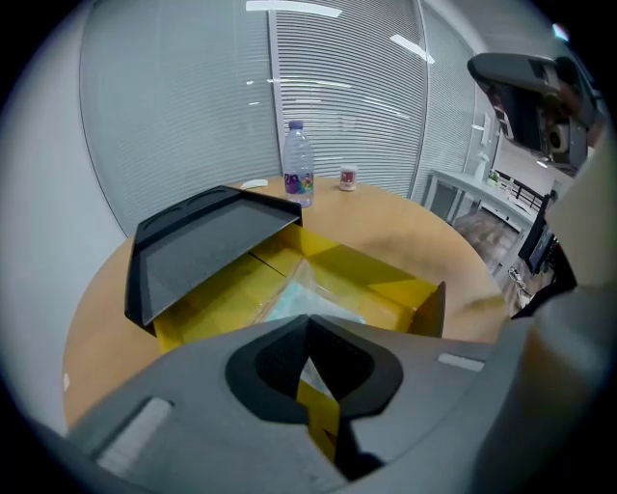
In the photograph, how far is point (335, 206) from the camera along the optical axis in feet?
1.176

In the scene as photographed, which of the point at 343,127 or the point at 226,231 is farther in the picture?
the point at 343,127

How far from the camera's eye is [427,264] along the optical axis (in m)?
0.191

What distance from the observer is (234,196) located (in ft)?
0.830

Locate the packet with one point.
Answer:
(305, 297)

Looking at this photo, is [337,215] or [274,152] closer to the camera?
[337,215]

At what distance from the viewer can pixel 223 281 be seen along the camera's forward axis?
0.606 ft

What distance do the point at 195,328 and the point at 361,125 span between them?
109.9 centimetres

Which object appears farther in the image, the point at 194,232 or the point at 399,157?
the point at 399,157

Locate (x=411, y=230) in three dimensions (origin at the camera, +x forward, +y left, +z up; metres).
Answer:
(0.265, -0.216, 0.033)

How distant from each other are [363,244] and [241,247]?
190mm

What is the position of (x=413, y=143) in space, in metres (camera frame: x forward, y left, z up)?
(0.830, -0.809, 0.787)

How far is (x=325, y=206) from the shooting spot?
36.1 cm

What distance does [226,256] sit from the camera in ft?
0.482

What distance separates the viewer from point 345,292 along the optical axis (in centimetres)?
17.4

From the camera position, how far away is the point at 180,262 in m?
0.140

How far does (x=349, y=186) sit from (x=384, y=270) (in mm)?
366

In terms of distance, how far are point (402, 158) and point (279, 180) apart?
0.976 meters
